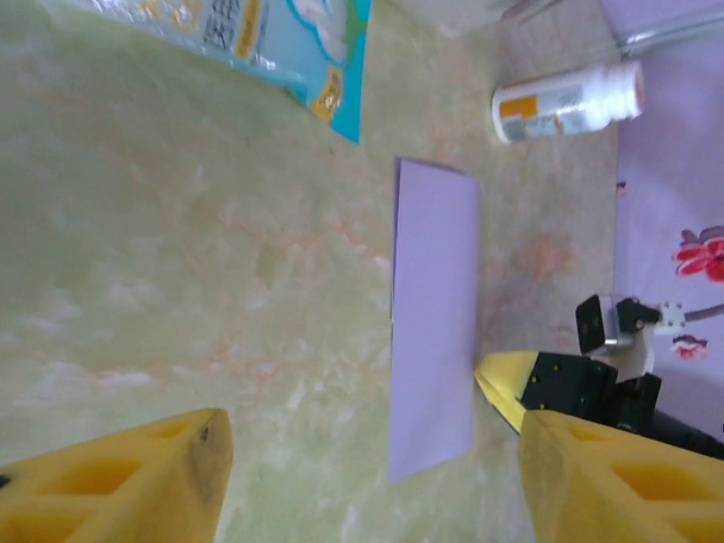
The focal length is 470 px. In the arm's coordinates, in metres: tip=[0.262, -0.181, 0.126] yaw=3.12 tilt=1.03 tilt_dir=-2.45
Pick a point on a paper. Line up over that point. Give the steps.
Paper: pixel (434, 310)
Spot straight below the gripper: (127, 354)
Offset right in the picture ~ 0.204 m
Offset up in the picture ~ 0.013 m
Picture right, in the arm's axes = (cos(yaw), sin(yaw)) = (cos(3.12), sin(3.12)) = (-1.000, 0.022)
Picture up, in the arm's axes = (-sin(yaw), cos(yaw)) = (-0.022, -1.000)
Move = offset right * picture right + offset up * picture up = 0.204 * (-1.000, 0.022) + 0.013 * (-0.022, -1.000) = (-0.204, -0.009) m
New position = tip + move = (0.262, -0.181) + (-0.204, -0.009) = (0.058, -0.190) m
Length of the move = sqrt((-0.204)**2 + (-0.009)**2) = 0.204 m
Lined up before the move (within 0.02 m)? 0.204 >= 0.02, so no
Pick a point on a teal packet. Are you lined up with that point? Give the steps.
Teal packet: pixel (288, 27)
Spot straight below the gripper: (127, 354)
Offset right in the picture ~ 0.046 m
Offset up in the picture ~ 0.135 m
Picture right, in the arm's axes = (cos(yaw), sin(yaw)) = (cos(3.12), sin(3.12)) = (-1.000, 0.022)
Picture up, in the arm's axes = (-sin(yaw), cos(yaw)) = (-0.022, -1.000)
Move = offset right * picture right + offset up * picture up = 0.046 * (-1.000, 0.022) + 0.135 * (-0.022, -1.000) = (-0.049, -0.134) m
New position = tip + move = (0.262, -0.181) + (-0.049, -0.134) = (0.213, -0.315) m
Length of the move = sqrt((-0.049)**2 + (-0.134)**2) = 0.143 m
Lined up (within 0.02 m)? 0.143 >= 0.02, so no
